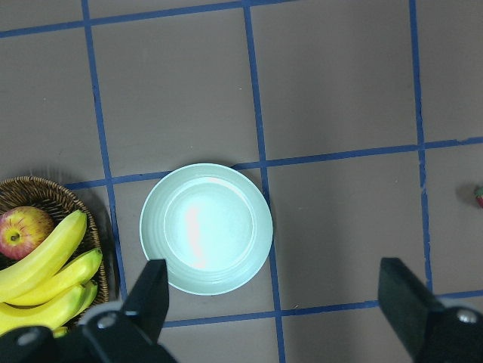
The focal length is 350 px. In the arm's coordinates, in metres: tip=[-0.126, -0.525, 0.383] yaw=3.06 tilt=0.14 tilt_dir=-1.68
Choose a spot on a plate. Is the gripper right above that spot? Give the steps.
Plate: at (205, 221)
Where the gripper would land: (260, 191)
Gap right in the picture ≈ -0.084 m
Gap up in the picture ≈ -0.045 m
Picture right, in the arm's axes = (cos(yaw), sin(yaw)) = (cos(3.06), sin(3.06)) = (-0.997, 0.082)
Picture up, in the arm's axes = (-sin(yaw), cos(yaw)) = (-0.082, -0.997)
Move = gap right × picture right + gap up × picture up = -0.084 × (-0.997, 0.082) + (-0.045) × (-0.082, -0.997) = (0.087, 0.038) m
Goal = tip + move = (-0.126, -0.525) + (0.087, 0.038) = (-0.039, -0.487) m
Length of the move = √(0.087² + 0.038²) = 0.095 m
Lined up (within 0.02 m)? 0.095 ≥ 0.02, so no
